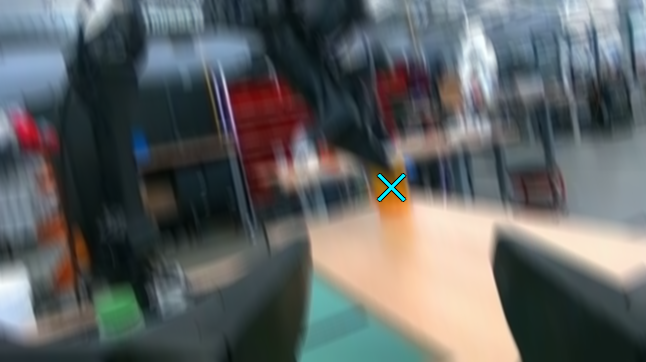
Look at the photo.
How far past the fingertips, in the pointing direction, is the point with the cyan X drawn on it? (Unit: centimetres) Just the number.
39.6
